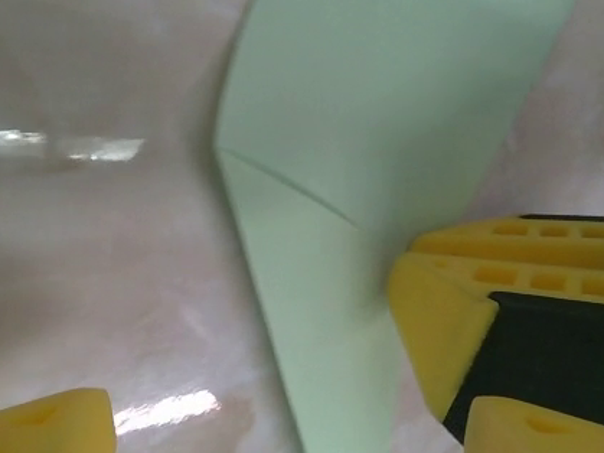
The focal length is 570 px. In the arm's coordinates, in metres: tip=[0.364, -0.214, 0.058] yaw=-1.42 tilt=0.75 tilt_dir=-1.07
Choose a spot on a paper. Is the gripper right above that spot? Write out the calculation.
Paper: at (391, 123)
Spot straight below the gripper: (167, 337)
Error right in the image ≈ 0.069 m
Error up in the image ≈ 0.043 m
Image right, in the arm's axes = (cos(yaw), sin(yaw)) = (cos(-1.42), sin(-1.42)) = (0.150, -0.989)
Image up, in the arm's axes = (-sin(yaw), cos(yaw)) = (0.989, 0.150)
Move = error right · image right + error up · image up = 0.069 · (0.150, -0.989) + 0.043 · (0.989, 0.150) = (0.053, -0.062) m
Target = tip + move = (0.364, -0.214) + (0.053, -0.062) = (0.417, -0.276) m
Length of the move = √(0.053² + (-0.062)²) = 0.082 m
Lined up (within 0.02 m)? 0.082 ≥ 0.02, so no
